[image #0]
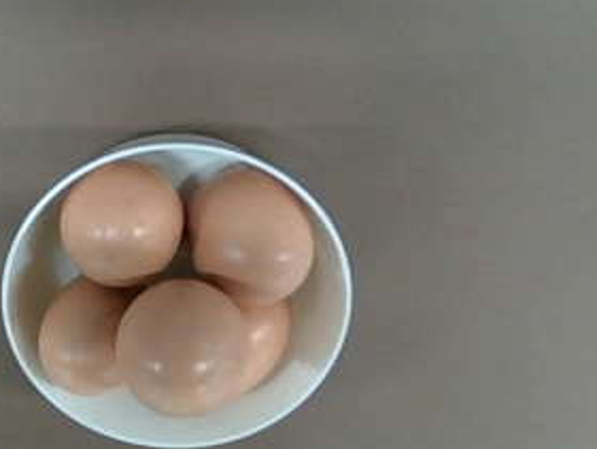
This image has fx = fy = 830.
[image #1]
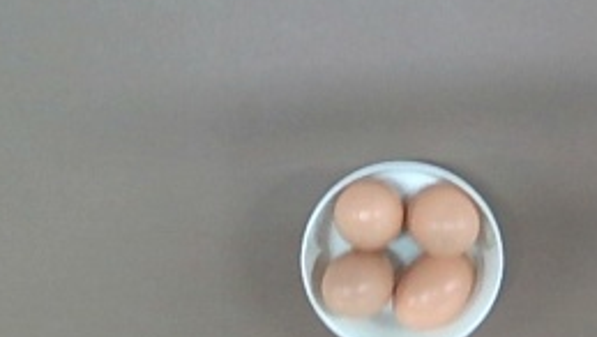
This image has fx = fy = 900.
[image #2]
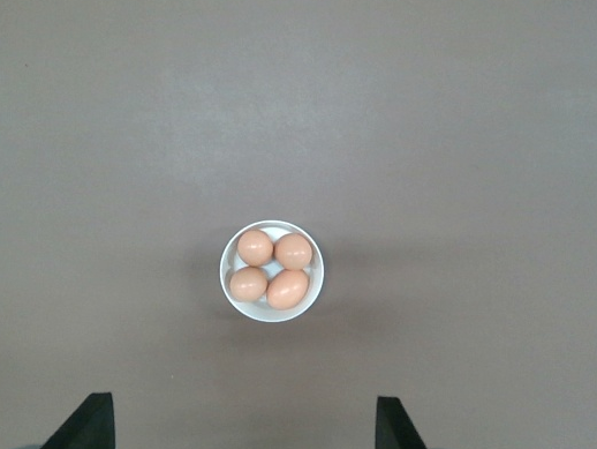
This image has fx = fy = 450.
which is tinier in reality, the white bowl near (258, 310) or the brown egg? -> brown egg
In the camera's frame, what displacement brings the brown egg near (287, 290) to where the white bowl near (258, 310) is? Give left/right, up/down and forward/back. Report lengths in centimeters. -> 3.3 to the left, 2.4 down, 1.3 forward
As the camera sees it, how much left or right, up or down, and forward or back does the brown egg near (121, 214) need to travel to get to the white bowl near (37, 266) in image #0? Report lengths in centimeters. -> 3.2 to the left, 1.8 down, 3.2 forward
